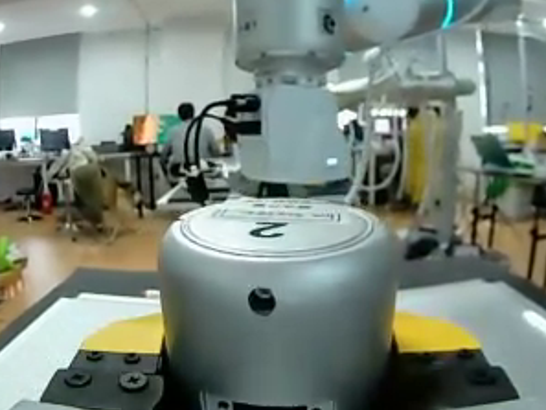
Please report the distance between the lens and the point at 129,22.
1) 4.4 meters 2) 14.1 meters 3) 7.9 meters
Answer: 1
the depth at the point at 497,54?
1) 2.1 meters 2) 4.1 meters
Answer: 2
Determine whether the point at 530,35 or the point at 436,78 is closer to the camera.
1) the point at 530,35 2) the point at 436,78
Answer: 2
